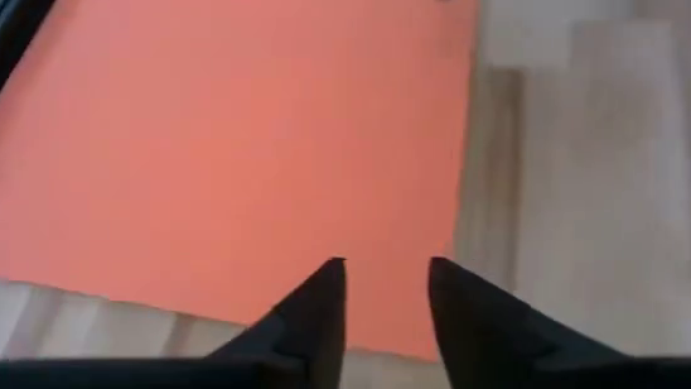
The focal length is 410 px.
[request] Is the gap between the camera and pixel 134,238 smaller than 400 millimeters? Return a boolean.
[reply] True
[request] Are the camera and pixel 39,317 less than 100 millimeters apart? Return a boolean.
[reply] False
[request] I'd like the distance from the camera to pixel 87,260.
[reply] Around 228 millimeters.
